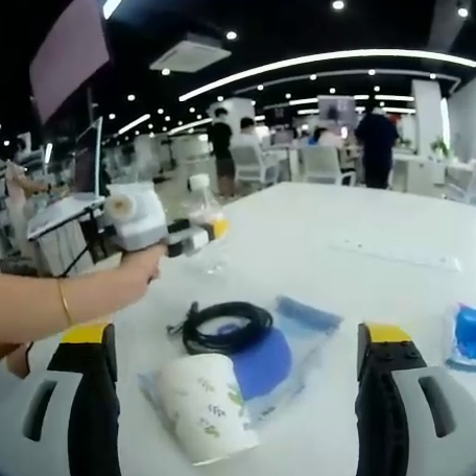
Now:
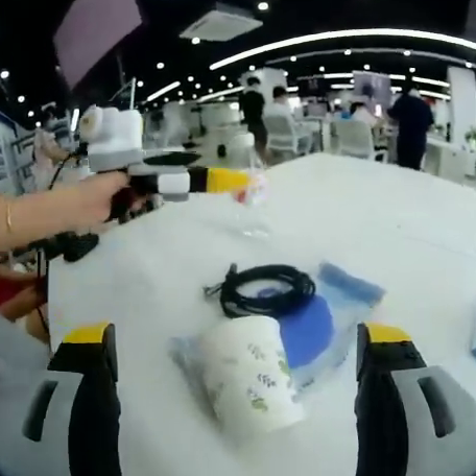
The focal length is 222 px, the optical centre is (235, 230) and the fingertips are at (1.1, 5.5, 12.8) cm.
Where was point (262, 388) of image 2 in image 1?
[213, 417]
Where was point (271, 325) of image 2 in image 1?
[222, 361]
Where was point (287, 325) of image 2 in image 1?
[242, 359]
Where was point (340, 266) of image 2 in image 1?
[296, 299]
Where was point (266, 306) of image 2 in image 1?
[224, 342]
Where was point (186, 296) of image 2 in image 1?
[151, 336]
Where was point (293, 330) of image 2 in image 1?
[250, 364]
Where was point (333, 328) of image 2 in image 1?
[291, 358]
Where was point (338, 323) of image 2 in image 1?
[296, 353]
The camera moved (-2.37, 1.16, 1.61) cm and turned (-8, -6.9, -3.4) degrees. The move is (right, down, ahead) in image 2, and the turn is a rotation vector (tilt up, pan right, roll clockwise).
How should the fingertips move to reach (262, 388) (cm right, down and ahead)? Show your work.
Match in image 1: (213, 417)
Lens distortion: too large to triangulate
Depth ≈ 10.6 cm
Right of the camera ≈ 1.6 cm
Down from the camera ≈ 9.3 cm
Offset = (right, down, depth) − fingertips = (1.6, 9.3, 10.6) − (1.1, 5.5, 12.8) = (0.5, 3.8, -2.2) cm
Is that point where the fingertips would close? no
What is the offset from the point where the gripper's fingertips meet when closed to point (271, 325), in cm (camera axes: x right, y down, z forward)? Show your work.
Match in image 1: (222, 361)
Lens distortion: too large to triangulate
Depth ≈ 14.7 cm
Right of the camera ≈ 2.6 cm
Down from the camera ≈ 6.8 cm
Offset = (right, down, depth) − fingertips = (2.6, 6.8, 14.7) − (1.1, 5.5, 12.8) = (1.5, 1.3, 1.9) cm
Is that point where the fingertips would close? no
